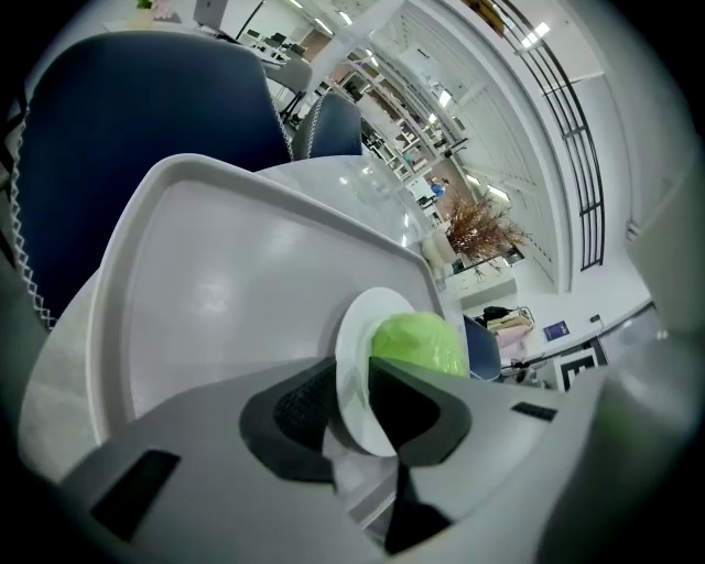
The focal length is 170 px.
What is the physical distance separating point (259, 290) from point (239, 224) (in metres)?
0.052

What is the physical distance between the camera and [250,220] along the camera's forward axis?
113 mm

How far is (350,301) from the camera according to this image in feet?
0.518

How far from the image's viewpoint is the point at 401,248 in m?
0.267

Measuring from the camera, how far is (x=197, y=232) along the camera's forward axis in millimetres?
83

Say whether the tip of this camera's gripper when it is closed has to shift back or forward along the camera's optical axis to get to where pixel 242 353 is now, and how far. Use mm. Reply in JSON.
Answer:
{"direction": "back", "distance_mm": 28}

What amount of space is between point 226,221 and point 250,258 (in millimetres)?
33

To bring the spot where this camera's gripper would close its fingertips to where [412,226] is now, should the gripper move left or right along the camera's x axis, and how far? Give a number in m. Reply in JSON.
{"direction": "right", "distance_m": 0.190}

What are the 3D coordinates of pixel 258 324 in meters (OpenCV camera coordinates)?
(-0.058, 0.029, 0.094)

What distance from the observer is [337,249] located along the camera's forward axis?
171 millimetres

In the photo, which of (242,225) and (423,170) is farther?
(423,170)

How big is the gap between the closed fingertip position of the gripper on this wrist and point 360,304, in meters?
0.039

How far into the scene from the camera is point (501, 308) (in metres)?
2.558

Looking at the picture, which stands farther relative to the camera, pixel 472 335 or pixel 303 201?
pixel 472 335

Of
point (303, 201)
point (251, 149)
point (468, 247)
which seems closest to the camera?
point (303, 201)

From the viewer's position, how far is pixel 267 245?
0.117 meters

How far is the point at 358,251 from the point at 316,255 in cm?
6.3

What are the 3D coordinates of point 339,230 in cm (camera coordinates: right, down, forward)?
(-1.3, -5.4, 18.3)

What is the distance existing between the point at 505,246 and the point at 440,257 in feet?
0.570

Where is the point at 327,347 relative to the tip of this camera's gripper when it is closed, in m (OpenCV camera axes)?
(-0.026, 0.000, 0.012)

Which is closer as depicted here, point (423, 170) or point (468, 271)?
point (423, 170)

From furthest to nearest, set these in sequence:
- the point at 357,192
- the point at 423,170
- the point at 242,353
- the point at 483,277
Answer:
the point at 483,277 → the point at 423,170 → the point at 357,192 → the point at 242,353

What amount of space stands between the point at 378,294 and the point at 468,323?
0.955 meters

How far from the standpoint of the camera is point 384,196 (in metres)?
0.432

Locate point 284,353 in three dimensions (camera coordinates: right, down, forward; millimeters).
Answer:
(-43, 49, 99)

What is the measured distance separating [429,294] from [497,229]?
0.828 ft

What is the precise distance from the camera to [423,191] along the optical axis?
4.517m
